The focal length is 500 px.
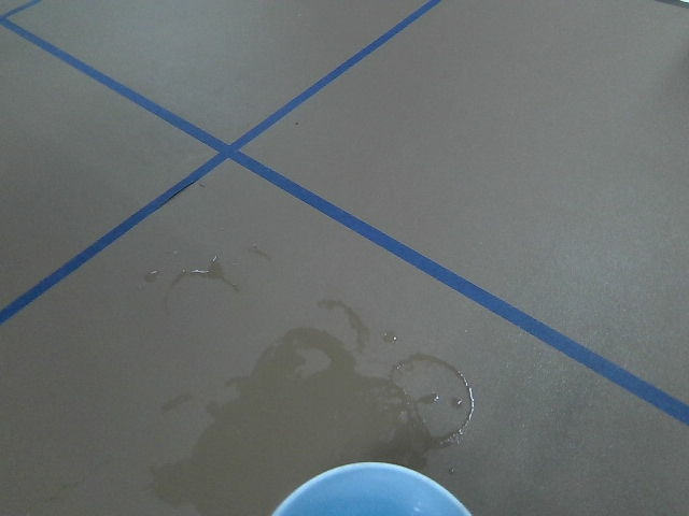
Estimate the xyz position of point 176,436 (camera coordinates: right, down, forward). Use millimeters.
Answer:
(-88, 94, 258)

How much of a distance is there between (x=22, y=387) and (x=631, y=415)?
1.081ft

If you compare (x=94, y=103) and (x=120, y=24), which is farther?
(x=120, y=24)

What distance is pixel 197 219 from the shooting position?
1.149ft

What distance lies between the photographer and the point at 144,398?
273mm

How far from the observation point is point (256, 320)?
0.976 ft

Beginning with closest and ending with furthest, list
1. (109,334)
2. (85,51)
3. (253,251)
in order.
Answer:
(109,334), (253,251), (85,51)

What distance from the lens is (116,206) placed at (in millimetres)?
363

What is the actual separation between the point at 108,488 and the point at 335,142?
0.27 meters

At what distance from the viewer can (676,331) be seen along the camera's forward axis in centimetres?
27.5

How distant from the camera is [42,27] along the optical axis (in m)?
0.54

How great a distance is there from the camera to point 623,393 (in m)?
0.26

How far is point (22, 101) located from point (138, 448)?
365mm

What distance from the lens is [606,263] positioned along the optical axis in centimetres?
30.4

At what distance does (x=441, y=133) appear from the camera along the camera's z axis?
387 millimetres

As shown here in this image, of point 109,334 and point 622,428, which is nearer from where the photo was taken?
point 622,428

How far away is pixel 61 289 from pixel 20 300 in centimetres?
2.6

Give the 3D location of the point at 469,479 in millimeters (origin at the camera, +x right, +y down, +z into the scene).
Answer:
(60, 107, 237)

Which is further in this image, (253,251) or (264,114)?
(264,114)

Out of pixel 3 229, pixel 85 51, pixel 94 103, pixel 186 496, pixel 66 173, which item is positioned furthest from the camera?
pixel 85 51

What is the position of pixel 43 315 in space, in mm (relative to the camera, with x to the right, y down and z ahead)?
(-188, 37, 310)

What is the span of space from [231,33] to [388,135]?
0.22 meters

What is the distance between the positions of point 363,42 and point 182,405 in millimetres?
365
